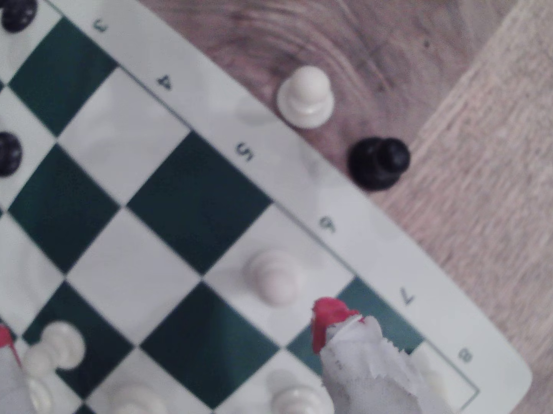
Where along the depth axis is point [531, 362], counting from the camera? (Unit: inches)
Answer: 6.3 in
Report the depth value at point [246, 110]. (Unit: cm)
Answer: 15.7 cm
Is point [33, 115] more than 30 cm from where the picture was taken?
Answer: nope
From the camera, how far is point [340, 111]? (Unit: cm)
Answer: 15.9 cm
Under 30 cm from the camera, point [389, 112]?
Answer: yep
